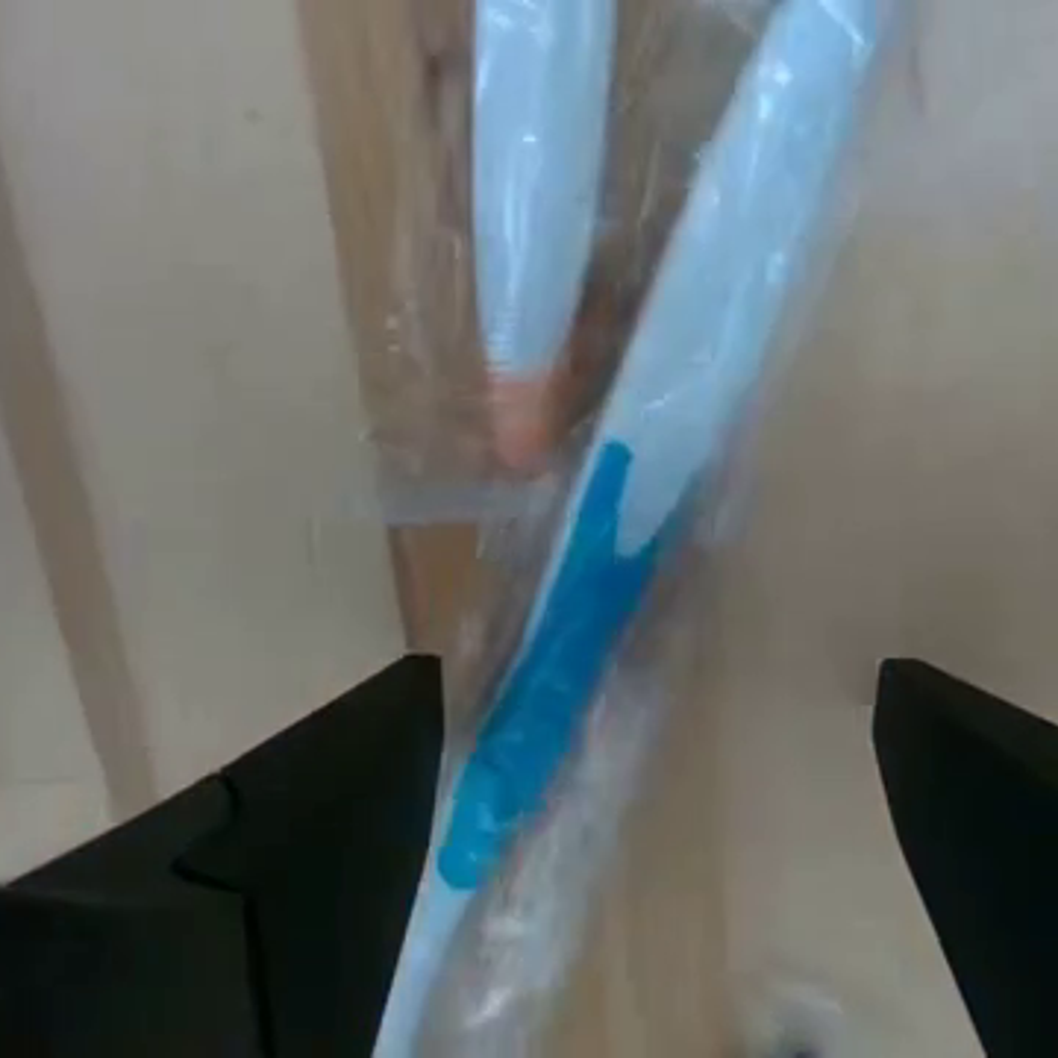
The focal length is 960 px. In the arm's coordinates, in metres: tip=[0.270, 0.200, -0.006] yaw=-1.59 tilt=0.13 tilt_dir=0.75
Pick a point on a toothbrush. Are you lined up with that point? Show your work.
Toothbrush: pixel (548, 195)
Where the gripper would land: (659, 676)
Error right in the picture ≈ -0.012 m
Error up in the picture ≈ 0.054 m
Picture right, in the arm's axes = (cos(yaw), sin(yaw)) = (cos(-1.59), sin(-1.59)) = (-0.019, -1.000)
Picture up, in the arm's axes = (-sin(yaw), cos(yaw)) = (1.000, -0.019)
Move = error right × picture right + error up × picture up = -0.012 × (-0.019, -1.000) + 0.054 × (1.000, -0.019) = (0.054, 0.011) m
Goal = tip + move = (0.270, 0.200) + (0.054, 0.011) = (0.324, 0.211) m
Length of the move = √(0.054² + 0.011²) = 0.055 m
Lined up (within 0.02 m)? 0.055 ≥ 0.02, so no
